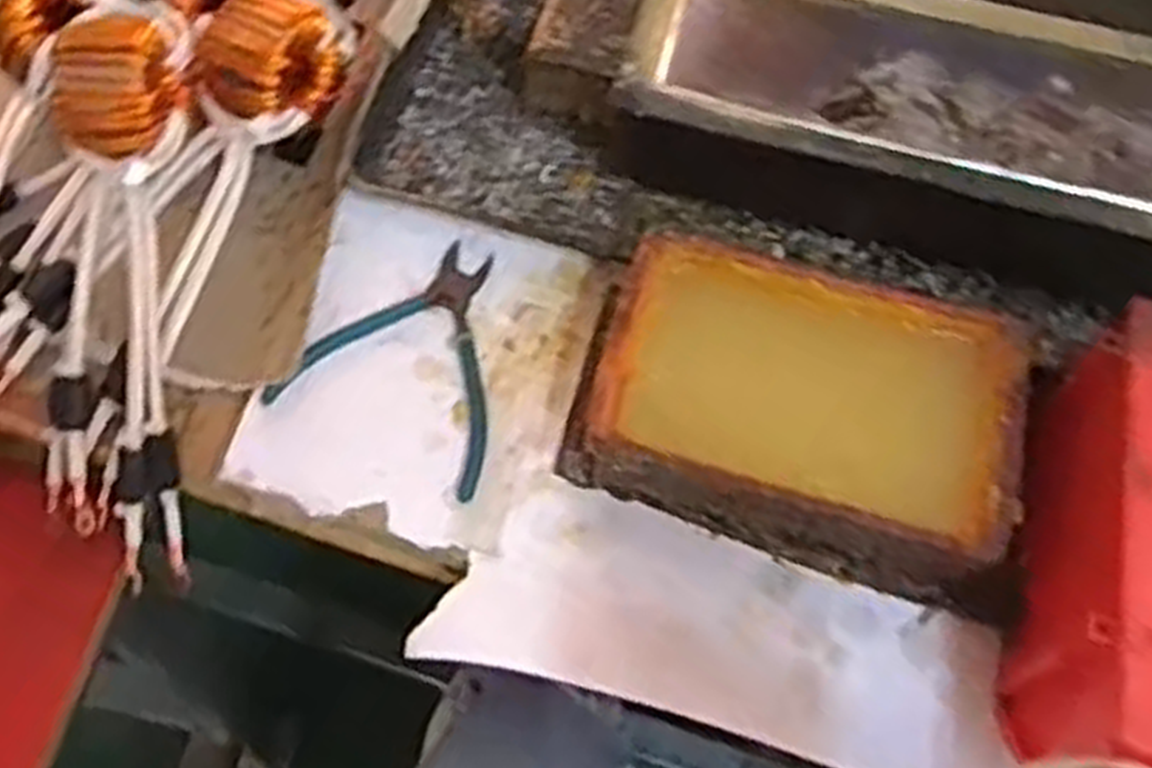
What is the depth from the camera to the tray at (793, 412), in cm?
60.0
